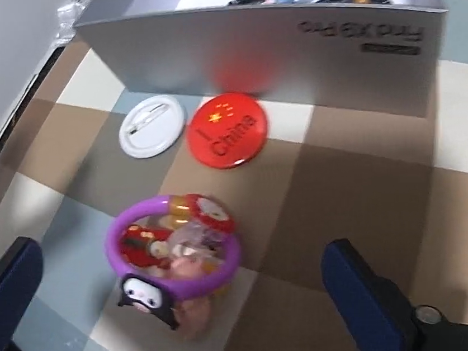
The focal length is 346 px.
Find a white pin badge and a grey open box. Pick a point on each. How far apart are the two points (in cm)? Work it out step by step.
White pin badge: at (152, 126), depth ≈ 19.9 cm
Grey open box: at (203, 56), depth ≈ 16.3 cm
Offset across the image ≈ 4.3 cm
Depth offset = 19.9 - 16.3 = 3.6 cm
Total distance = √(offset across the image² + depth offset²) = √(4.3² + 3.6²) = 5.6 cm
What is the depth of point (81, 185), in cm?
20.3
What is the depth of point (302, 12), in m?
0.115
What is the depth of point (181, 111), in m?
0.194
